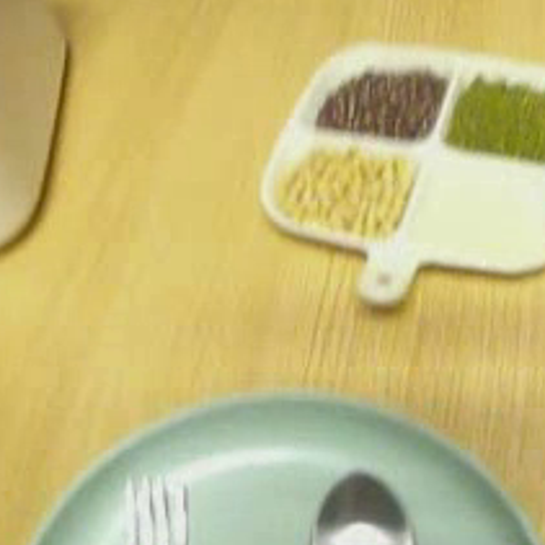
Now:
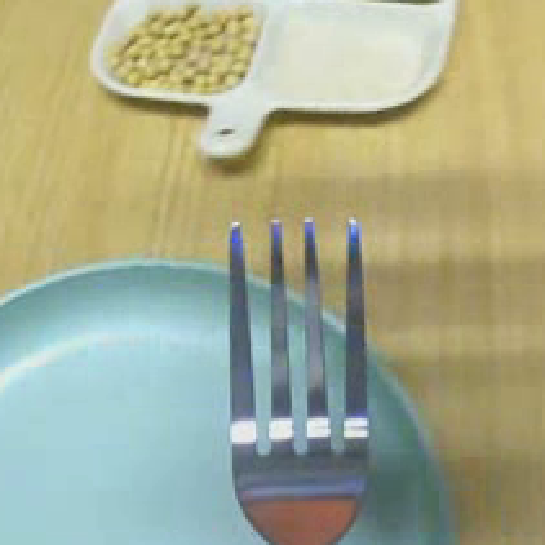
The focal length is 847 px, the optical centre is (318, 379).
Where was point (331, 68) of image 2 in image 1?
[475, 224]
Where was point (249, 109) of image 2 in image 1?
[403, 258]
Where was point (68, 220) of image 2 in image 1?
[231, 339]
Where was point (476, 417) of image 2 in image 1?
out of view
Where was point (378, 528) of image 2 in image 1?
out of view
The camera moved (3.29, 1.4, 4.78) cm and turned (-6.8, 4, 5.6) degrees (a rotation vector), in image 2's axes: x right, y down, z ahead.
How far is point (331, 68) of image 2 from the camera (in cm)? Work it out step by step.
Same point in image 1: (475, 224)
Lens distortion: too large to triangulate
Estimated depth ≈ 35.0 cm
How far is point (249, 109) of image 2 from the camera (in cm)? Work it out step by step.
Same point in image 1: (403, 258)
Lens distortion: too large to triangulate
Estimated depth ≈ 33.3 cm
